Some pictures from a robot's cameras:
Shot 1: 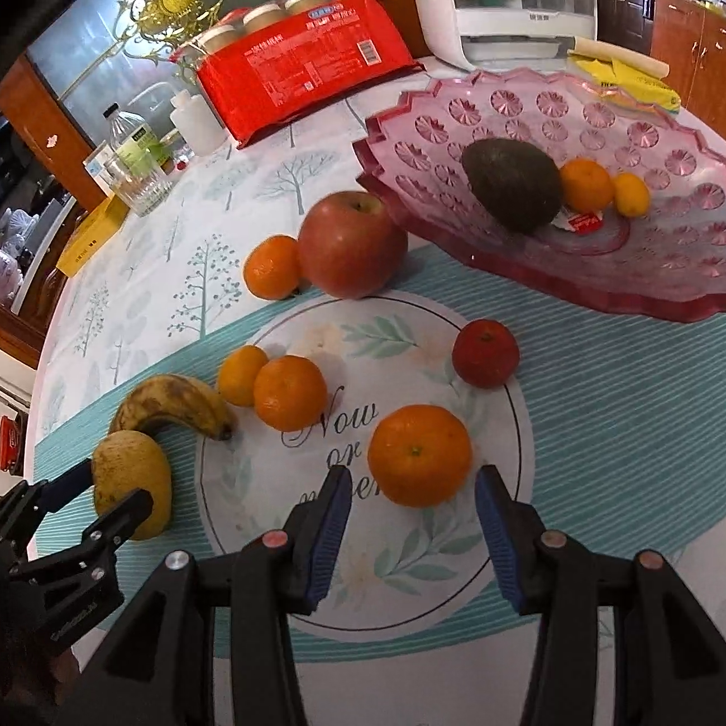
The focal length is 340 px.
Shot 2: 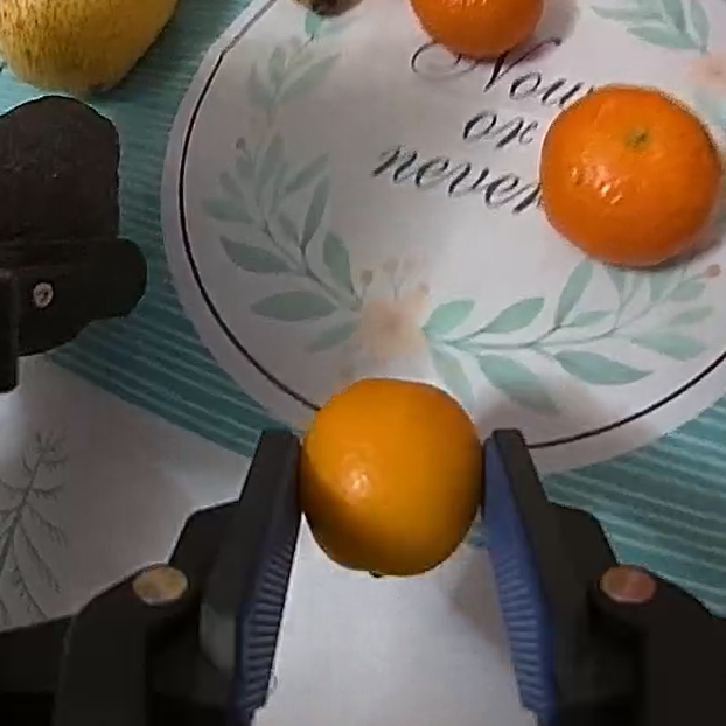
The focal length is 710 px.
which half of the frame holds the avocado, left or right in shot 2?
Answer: left
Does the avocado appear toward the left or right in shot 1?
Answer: right
